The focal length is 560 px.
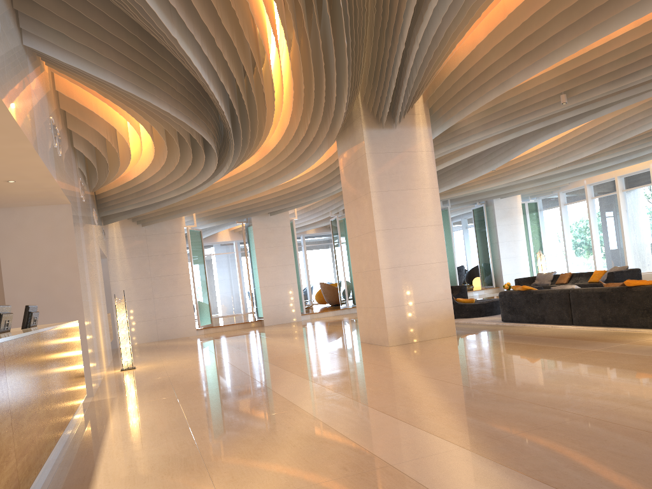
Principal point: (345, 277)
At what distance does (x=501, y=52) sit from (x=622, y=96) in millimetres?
3045

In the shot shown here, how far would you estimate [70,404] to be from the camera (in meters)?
5.30

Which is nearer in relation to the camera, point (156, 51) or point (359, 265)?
point (156, 51)

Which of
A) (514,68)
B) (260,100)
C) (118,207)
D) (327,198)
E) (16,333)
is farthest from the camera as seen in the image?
(327,198)

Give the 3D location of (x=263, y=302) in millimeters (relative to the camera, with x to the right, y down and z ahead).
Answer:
(-2631, 821, 18057)

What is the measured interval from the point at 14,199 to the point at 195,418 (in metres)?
3.75

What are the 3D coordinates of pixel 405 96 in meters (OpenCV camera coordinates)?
(0.87, -2.64, 8.24)

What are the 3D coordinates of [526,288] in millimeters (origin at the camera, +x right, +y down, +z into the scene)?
(3138, 202, 9805)

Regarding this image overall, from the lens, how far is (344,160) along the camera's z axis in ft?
32.7

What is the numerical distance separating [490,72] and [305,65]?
2.85 metres

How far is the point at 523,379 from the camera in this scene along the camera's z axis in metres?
5.35

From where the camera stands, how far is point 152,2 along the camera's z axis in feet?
15.0

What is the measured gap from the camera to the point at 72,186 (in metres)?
8.03

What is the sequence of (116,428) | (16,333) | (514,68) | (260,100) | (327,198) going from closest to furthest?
(16,333) → (116,428) → (514,68) → (260,100) → (327,198)

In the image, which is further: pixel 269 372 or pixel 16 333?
pixel 269 372

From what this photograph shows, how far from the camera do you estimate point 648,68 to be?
799cm

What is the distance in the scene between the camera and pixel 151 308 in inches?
676

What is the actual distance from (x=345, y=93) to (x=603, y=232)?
50.5ft

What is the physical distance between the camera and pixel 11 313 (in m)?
4.84

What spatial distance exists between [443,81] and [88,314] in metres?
6.24

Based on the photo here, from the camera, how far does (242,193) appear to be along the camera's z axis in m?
14.0

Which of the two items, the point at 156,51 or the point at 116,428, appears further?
the point at 156,51

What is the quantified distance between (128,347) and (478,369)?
6944 mm
